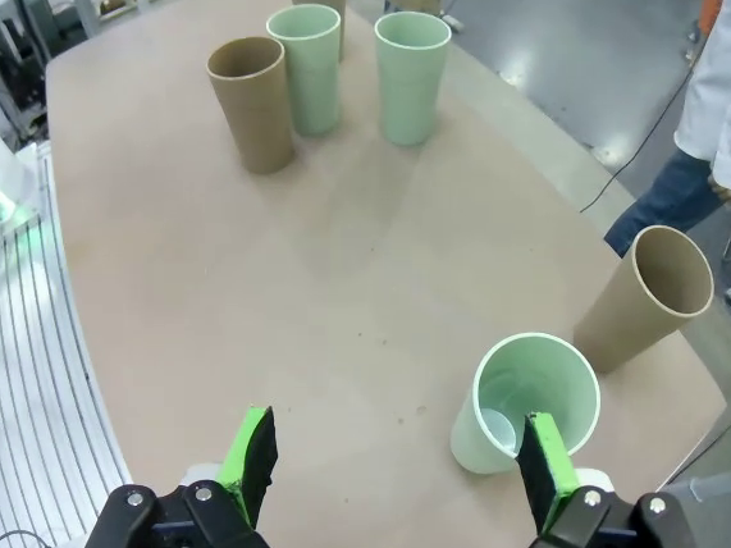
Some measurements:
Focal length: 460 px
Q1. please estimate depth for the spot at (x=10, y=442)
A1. 53 cm.

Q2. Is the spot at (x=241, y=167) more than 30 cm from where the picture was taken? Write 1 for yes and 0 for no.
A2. 1

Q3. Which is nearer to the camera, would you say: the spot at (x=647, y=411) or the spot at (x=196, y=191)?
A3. The spot at (x=647, y=411).

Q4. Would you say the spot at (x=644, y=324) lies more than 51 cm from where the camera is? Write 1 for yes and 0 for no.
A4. 0

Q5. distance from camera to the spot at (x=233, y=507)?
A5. 9 cm.

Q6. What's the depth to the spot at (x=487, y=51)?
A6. 220 cm.

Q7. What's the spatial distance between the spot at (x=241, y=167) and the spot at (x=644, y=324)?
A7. 51 cm.

